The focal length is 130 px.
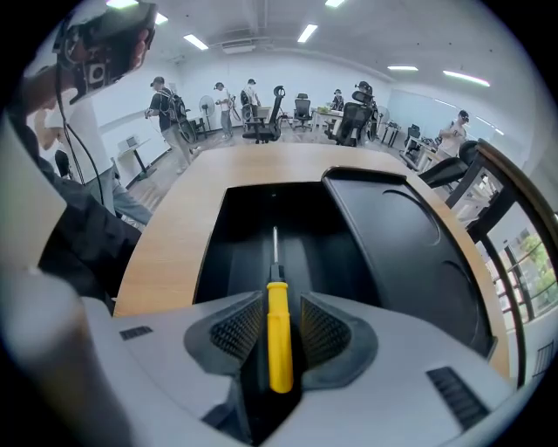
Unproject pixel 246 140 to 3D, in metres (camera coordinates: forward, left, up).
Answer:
(2.893, 0.852, 2.092)

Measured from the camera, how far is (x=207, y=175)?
0.960ft

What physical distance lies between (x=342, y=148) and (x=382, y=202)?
43.6cm

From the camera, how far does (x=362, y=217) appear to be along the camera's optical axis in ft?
0.352

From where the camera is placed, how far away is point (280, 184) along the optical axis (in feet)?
0.510

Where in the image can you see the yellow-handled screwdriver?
(279,350)

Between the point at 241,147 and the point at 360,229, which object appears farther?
the point at 241,147

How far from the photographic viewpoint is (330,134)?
1888mm

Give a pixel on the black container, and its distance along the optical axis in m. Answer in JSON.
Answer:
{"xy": [229, 252], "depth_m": 0.153}

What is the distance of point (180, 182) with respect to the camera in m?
0.281

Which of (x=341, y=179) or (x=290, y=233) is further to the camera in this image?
(x=290, y=233)

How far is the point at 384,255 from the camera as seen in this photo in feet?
0.274

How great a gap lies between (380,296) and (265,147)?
48.7cm

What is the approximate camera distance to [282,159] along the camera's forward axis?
347 mm

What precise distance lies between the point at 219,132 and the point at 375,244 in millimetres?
5316

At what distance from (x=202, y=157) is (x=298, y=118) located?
4453mm

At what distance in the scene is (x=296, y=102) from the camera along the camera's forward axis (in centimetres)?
315.8

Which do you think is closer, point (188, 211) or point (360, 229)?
point (360, 229)

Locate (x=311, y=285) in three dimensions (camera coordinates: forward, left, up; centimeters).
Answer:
(14.1, -3.6, -7.0)
